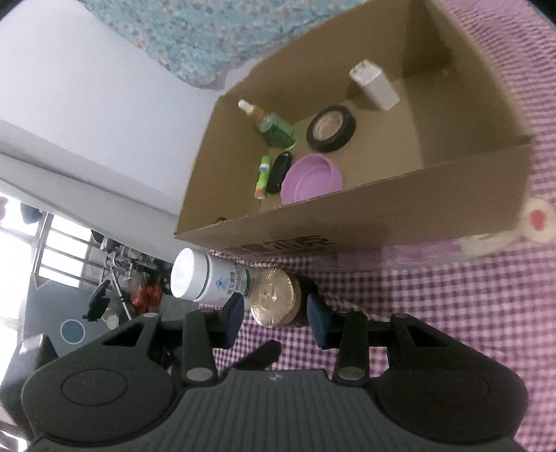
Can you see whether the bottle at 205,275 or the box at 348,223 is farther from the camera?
The bottle is further.
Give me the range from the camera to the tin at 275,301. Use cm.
I'd say 21.8 cm.
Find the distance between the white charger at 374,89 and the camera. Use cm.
The depth is 21.6 cm.
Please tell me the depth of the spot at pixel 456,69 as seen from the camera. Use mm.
176 mm, roughly.
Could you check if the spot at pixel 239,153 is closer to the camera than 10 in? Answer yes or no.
no
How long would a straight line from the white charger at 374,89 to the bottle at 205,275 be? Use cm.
About 24.2 cm.
